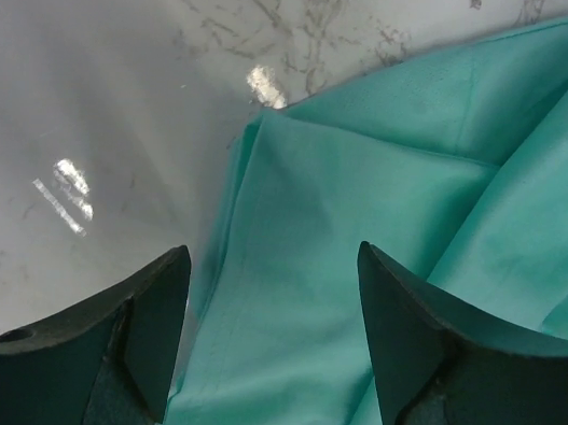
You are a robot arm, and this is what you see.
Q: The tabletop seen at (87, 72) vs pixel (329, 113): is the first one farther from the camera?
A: no
